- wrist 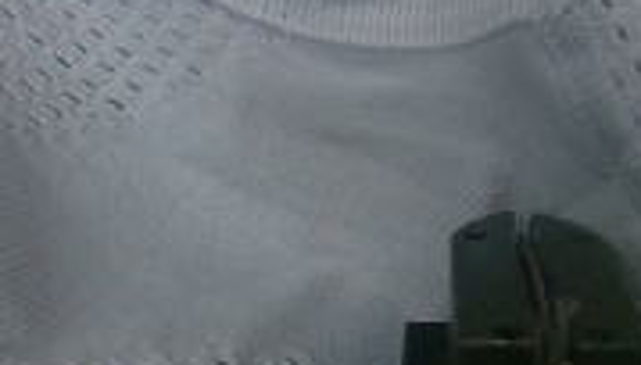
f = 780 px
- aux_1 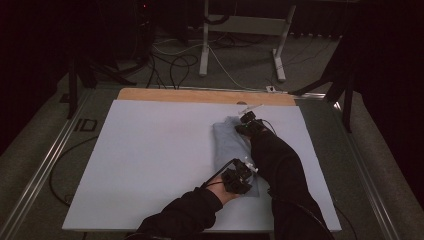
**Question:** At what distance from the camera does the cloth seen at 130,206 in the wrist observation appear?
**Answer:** I'd estimate 113mm.

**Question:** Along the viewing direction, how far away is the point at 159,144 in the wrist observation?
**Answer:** Maybe 116mm.

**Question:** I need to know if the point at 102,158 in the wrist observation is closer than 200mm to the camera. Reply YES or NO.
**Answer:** YES

